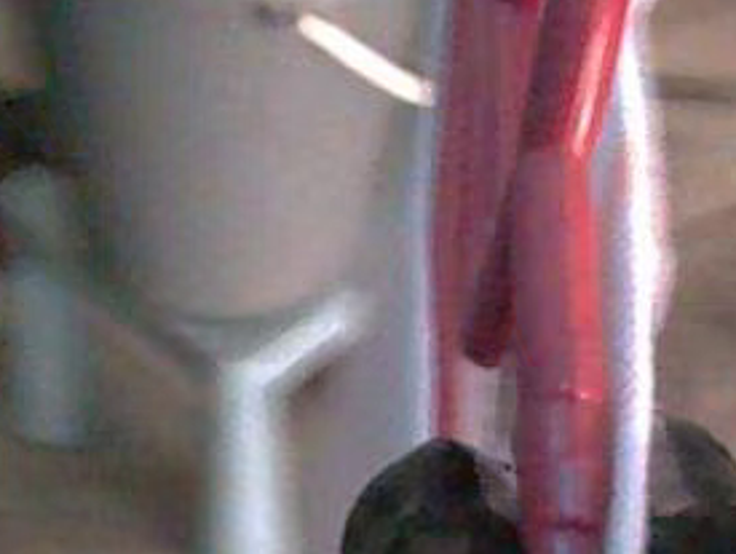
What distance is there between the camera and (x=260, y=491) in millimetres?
905

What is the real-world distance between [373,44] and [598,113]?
2.217 feet

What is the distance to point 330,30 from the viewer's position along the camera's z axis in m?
0.664

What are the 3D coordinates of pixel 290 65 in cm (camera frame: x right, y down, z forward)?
(-4.6, -12.9, 69.3)

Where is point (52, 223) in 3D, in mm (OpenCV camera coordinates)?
(-257, -41, 924)

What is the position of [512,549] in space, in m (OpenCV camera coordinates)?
(0.009, 0.017, 0.067)

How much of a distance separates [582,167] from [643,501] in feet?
0.076

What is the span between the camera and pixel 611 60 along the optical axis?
0.244ft

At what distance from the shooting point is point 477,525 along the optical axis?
0.224ft

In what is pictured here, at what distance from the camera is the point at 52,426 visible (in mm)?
1059

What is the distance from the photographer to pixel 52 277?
921 millimetres

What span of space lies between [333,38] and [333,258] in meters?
0.246

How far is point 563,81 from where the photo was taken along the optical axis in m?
0.074

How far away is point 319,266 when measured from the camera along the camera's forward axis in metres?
0.866

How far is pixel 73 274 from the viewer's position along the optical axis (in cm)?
90.1
